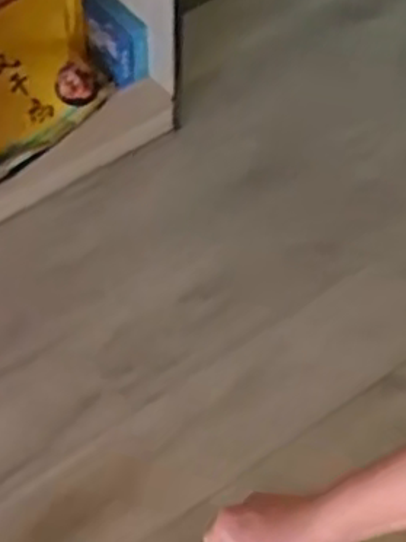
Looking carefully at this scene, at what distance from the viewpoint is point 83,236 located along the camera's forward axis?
1.92 metres

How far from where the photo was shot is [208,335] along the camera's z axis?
167.6 centimetres

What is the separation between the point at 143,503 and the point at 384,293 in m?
0.67

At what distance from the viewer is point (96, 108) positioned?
1889 millimetres

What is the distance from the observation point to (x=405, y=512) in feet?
1.66

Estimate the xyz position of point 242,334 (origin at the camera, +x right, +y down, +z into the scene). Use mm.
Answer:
(77, 128, 1690)

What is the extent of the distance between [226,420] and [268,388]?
10.6 centimetres

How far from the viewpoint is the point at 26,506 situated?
1.36m

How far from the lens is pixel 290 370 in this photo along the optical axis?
1.71m

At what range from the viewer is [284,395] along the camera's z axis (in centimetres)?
170.5

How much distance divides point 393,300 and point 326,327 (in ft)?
0.48

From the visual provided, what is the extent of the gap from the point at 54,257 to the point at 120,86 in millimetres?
413

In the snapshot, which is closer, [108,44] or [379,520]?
[379,520]

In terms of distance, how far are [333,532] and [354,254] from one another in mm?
1295

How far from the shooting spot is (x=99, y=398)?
1594 millimetres

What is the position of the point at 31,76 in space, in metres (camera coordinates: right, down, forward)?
(-0.360, -0.402, 1.789)

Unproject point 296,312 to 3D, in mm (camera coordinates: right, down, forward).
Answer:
(183, 85, 1705)

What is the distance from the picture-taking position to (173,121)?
2.01 metres

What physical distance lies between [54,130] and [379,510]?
4.858ft
